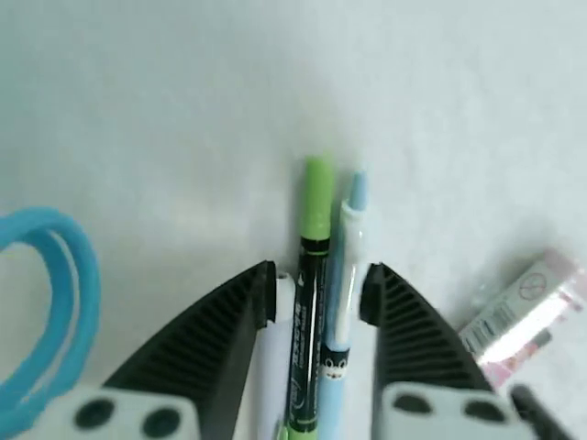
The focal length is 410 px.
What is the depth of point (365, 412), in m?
0.182
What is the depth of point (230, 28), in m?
0.138
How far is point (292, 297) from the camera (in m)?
0.157
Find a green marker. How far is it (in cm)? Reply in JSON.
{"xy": [308, 306], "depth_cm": 15.4}
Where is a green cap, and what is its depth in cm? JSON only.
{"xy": [318, 185], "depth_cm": 14.7}
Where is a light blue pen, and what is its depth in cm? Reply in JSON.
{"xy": [349, 266], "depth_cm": 15.7}
